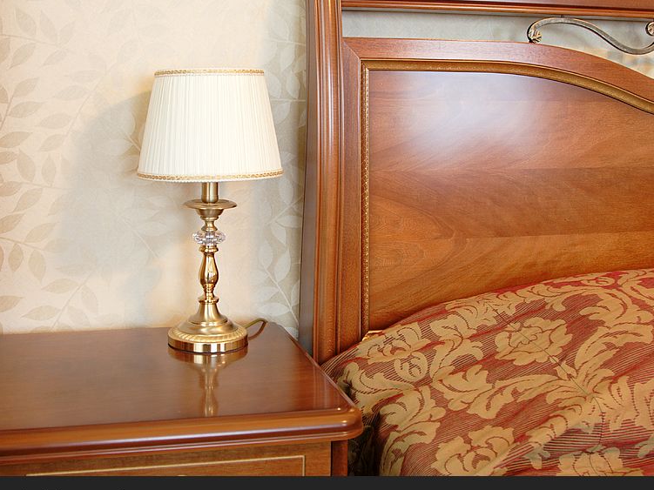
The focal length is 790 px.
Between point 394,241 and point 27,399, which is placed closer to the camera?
point 27,399

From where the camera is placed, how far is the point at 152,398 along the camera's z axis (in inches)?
46.5

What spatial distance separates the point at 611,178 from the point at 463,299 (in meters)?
0.40

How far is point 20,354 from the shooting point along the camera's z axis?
135 cm

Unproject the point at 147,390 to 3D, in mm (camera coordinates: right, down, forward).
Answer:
(-278, 226, 1213)

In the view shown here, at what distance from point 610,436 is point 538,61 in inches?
28.6

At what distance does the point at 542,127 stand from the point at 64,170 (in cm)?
91

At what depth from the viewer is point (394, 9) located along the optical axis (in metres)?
1.48

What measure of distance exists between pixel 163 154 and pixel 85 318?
1.43 ft

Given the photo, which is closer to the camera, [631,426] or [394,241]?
[631,426]

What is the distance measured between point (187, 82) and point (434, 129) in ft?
1.63

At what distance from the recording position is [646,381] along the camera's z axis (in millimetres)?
1171

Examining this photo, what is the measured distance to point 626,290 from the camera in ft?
4.47

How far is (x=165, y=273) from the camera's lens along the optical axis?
154 cm

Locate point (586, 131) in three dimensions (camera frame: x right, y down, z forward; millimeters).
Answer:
(509, -222, 1553)

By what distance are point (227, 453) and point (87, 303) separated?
0.53m

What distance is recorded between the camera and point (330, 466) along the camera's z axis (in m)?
1.17

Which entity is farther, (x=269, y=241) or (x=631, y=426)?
(x=269, y=241)

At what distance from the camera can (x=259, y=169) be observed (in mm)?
1267

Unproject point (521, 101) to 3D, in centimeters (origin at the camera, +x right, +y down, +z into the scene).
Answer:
(37, -28, 152)

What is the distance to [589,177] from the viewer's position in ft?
5.16
